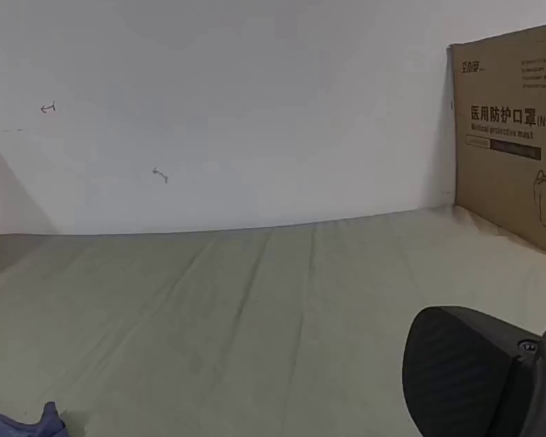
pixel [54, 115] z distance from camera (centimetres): 102.2
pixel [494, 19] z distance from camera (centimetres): 110.2
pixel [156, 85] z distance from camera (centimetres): 103.8
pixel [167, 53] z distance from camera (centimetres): 101.3
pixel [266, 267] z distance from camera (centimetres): 88.9
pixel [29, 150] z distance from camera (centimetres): 104.2
